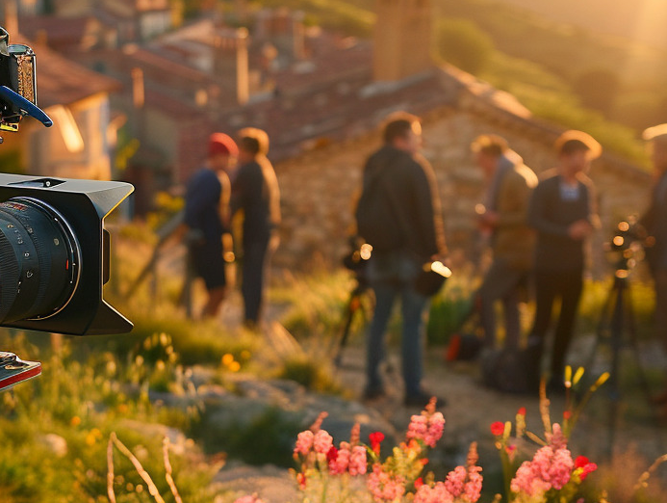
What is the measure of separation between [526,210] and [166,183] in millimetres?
34155

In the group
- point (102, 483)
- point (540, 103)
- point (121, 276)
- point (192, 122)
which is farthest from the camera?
point (540, 103)

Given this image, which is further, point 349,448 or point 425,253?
point 425,253

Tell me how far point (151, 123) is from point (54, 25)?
13.2 metres

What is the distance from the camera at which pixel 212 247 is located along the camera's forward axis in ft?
26.8

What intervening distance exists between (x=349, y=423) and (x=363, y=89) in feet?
58.6

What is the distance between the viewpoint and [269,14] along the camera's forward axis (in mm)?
58897

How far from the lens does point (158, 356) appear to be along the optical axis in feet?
22.2

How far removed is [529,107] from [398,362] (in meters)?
41.2

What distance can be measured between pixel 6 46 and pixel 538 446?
12.6ft

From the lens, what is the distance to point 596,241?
17898 mm

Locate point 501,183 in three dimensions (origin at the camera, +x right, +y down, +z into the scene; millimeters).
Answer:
(1232, -504, 7442)

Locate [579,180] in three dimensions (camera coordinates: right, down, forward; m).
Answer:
(1.70, -0.50, 7.08)

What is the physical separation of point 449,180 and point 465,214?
69cm

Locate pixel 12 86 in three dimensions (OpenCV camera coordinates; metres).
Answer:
(-0.77, -0.40, 2.32)

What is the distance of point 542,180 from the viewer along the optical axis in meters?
7.05

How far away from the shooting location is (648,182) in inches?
690

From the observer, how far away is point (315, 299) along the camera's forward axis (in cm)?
951

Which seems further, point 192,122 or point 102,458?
point 192,122

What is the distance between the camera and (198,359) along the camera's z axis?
695cm

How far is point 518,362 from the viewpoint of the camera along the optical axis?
7288 millimetres

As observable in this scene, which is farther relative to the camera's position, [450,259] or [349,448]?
[450,259]

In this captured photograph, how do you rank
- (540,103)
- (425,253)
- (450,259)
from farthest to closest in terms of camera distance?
(540,103) → (450,259) → (425,253)
